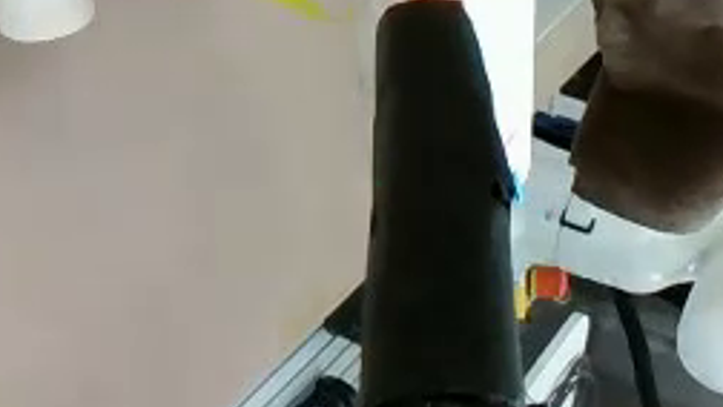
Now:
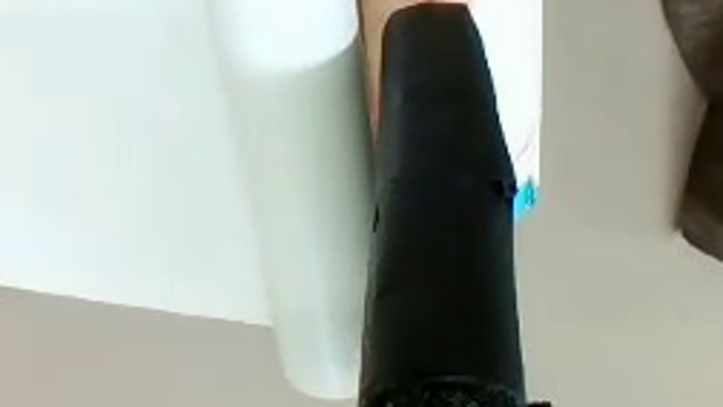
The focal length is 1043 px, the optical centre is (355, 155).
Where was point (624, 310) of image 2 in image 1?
[264, 114]
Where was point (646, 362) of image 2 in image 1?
[291, 171]
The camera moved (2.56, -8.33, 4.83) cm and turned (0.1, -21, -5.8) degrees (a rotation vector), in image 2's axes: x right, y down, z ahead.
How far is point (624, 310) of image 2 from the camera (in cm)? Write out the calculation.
In image 1: (264, 114)
Lens distortion: too large to triangulate
Estimated depth ≈ 44.8 cm
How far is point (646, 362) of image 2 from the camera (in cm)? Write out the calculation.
In image 1: (291, 171)
Lens distortion: too large to triangulate
Estimated depth ≈ 48.0 cm
